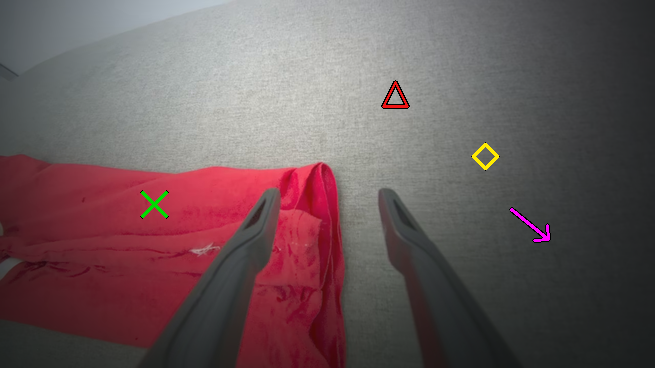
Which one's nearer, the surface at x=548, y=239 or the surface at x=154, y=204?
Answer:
surface at x=548, y=239
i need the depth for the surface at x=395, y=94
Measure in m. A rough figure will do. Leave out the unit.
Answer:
0.20
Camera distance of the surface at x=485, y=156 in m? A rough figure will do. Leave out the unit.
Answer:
0.16
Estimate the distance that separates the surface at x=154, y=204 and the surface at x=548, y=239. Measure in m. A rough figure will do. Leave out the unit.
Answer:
0.26
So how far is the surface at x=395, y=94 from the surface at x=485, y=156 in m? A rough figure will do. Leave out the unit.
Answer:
0.08
